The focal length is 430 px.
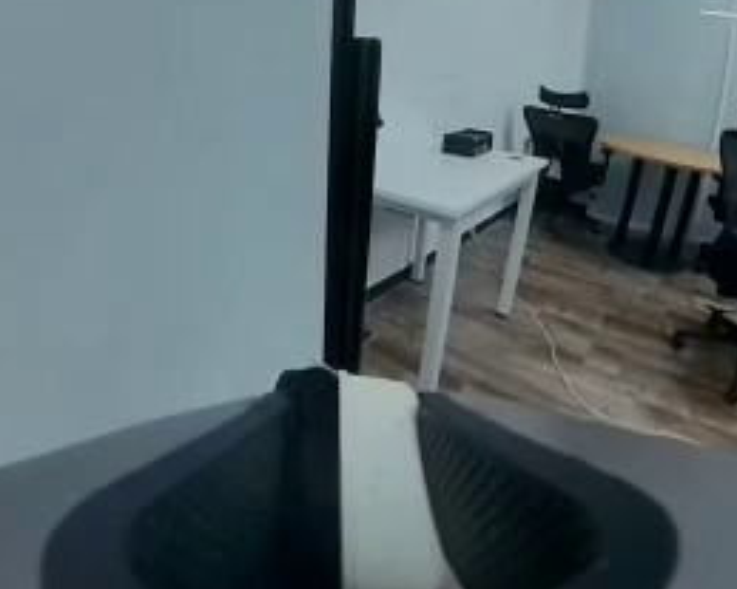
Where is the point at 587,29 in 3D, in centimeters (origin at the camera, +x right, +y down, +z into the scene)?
(185.6, -207.2, 287.9)

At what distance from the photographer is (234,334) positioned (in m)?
0.275

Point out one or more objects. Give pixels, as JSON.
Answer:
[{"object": "eraser", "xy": [388, 499]}]

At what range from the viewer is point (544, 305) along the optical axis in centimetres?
227.1

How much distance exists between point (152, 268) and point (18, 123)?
0.318ft

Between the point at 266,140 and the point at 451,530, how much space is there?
21.1 centimetres

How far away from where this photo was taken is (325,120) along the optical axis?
0.265 metres

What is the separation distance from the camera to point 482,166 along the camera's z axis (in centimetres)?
162.3

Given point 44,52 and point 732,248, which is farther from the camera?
point 732,248

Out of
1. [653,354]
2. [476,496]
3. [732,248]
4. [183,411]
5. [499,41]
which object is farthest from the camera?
[499,41]

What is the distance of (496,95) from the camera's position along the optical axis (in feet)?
8.077

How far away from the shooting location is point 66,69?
13.3 cm

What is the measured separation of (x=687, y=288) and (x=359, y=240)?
2.947 m

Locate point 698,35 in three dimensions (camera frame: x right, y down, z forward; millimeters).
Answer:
(2563, -1793, 2421)

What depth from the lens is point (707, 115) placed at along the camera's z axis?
2.657 meters

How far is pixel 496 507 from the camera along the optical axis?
80mm

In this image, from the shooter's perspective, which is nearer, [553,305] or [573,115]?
[553,305]

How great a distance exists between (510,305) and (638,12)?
8.626ft
